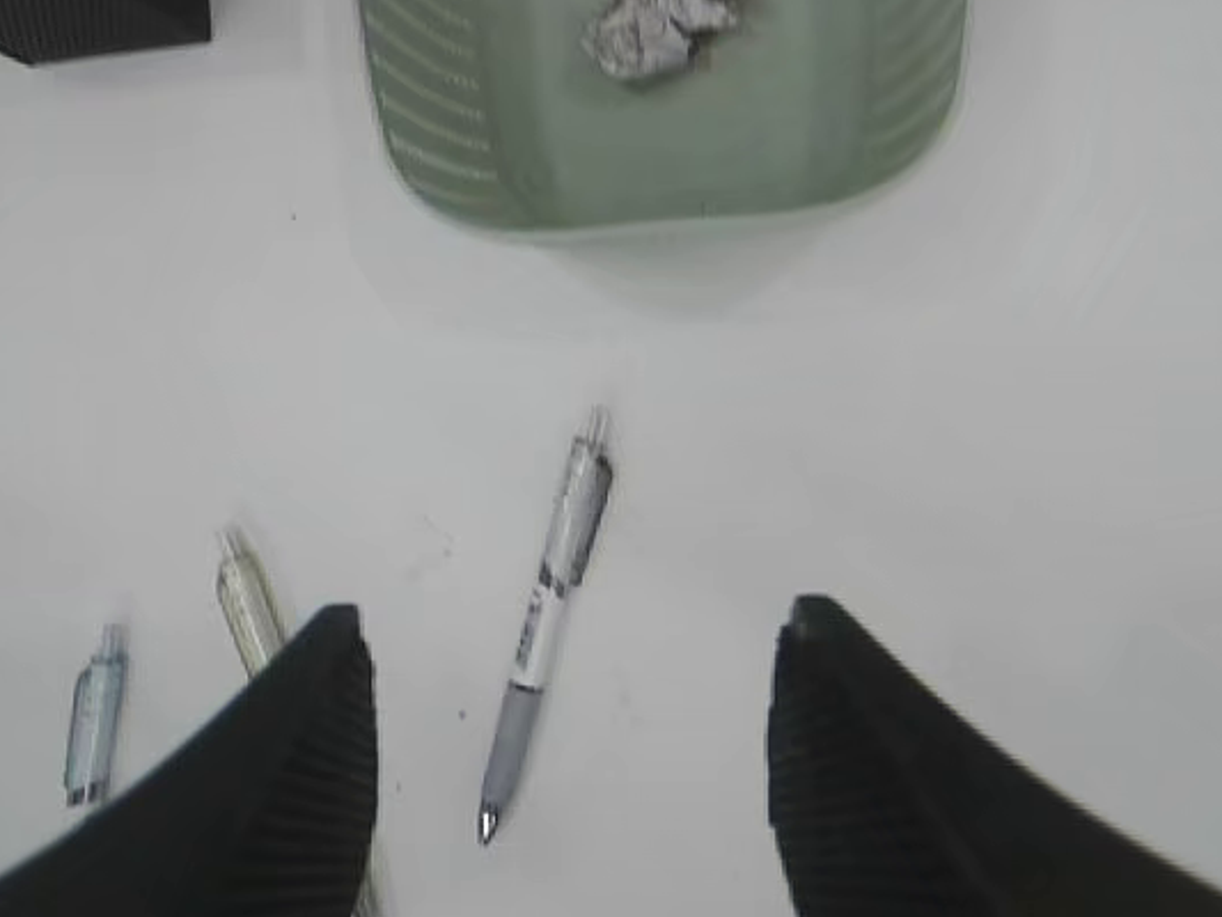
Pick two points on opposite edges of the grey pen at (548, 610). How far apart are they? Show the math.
True span ≈ 14.7 cm
Edges: (479, 840), (607, 414)
Apparent span = √((607 - 479)² + (840 - 414)²) = 445 px
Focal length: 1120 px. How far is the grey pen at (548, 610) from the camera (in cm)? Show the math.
Depth = focal length × true span / apparent span = 1120 × 14.7 / 445 = 37.0 cm
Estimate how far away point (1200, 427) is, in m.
0.345
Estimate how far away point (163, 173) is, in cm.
39.7
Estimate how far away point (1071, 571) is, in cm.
35.1
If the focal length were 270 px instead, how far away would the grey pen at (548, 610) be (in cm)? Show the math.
Depth = focal length × true span / apparent span = 270 × 14.7 / 445 = 8.9 cm
